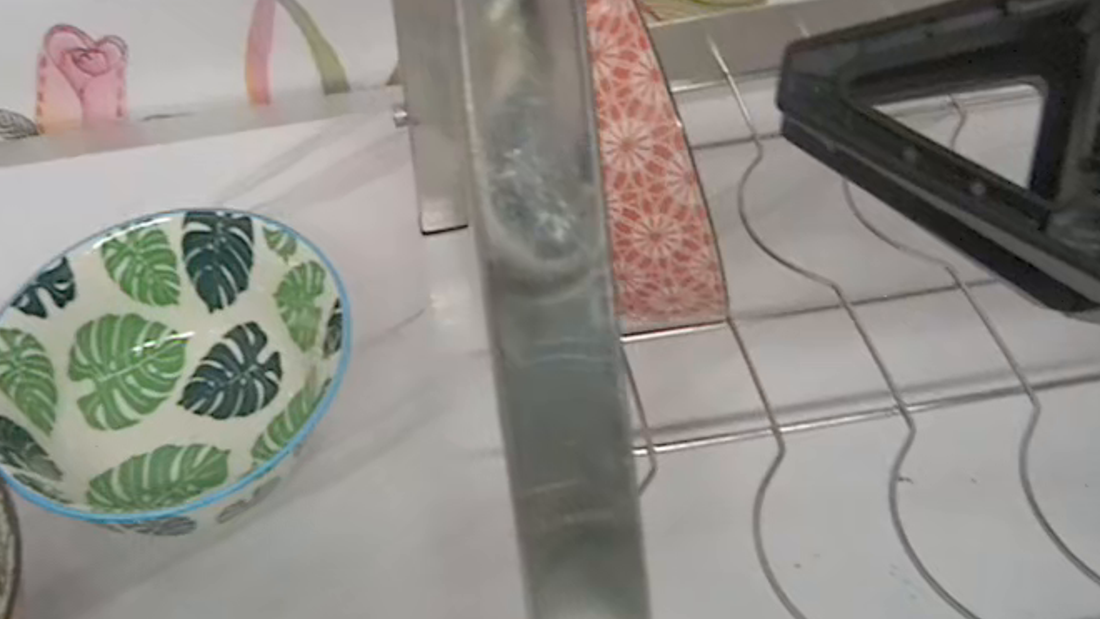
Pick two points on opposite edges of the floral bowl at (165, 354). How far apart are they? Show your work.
Real size ~ 10.7 cm
Edges: (36, 275), (294, 455)
Apparent size = sqrt((294 - 36)**2 + (455 - 275)**2) = 315 px
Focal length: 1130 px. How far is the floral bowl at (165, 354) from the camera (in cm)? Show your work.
Depth = focal length * real size / apparent size = 1130 * 10.7 / 315 = 38.4 cm
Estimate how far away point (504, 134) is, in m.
0.163
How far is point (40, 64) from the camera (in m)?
0.551
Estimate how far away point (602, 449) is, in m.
0.175
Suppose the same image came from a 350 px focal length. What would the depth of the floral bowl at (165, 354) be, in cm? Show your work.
Depth = focal length * real size / apparent size = 350 * 10.7 / 315 = 11.9 cm
